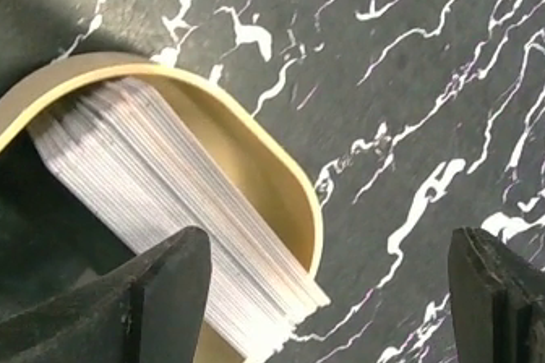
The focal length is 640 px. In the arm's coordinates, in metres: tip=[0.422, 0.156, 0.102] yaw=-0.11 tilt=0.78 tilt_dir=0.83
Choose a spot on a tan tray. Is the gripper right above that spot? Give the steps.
Tan tray: at (276, 187)
Spot straight below the gripper: (232, 172)
Gap right in the picture ≈ 0.013 m
Gap up in the picture ≈ -0.005 m
Picture right, in the arm's axes = (cos(yaw), sin(yaw)) = (cos(-0.11), sin(-0.11)) = (0.994, -0.110)
Picture up, in the arm's axes = (-sin(yaw), cos(yaw)) = (0.110, 0.994)
Move = gap right × picture right + gap up × picture up = 0.013 × (0.994, -0.110) + (-0.005) × (0.110, 0.994) = (0.012, -0.006) m
Target = tip + move = (0.422, 0.156) + (0.012, -0.006) = (0.434, 0.150) m
Length of the move = √(0.012² + (-0.006)²) = 0.013 m
Lined up (within 0.02 m)? 0.013 < 0.02, so yes
